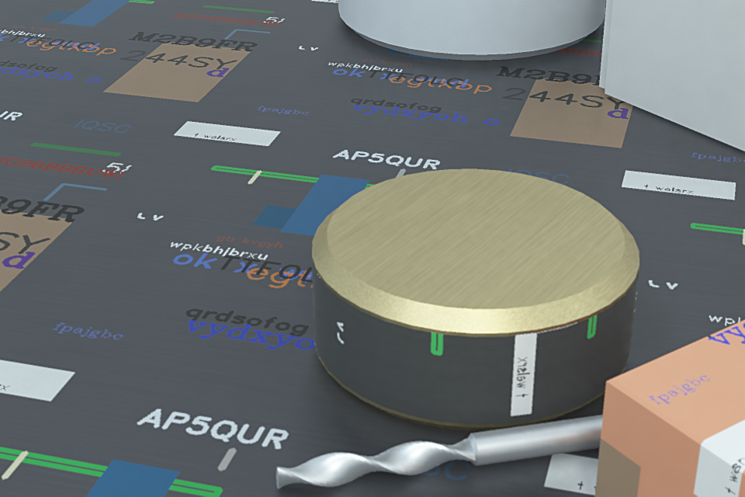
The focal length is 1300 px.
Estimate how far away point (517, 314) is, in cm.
30.3
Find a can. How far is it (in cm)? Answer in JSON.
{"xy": [473, 298], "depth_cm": 30.7}
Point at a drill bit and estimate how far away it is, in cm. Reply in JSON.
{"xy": [438, 453], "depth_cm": 30.3}
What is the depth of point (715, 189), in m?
0.44
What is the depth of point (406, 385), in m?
0.31
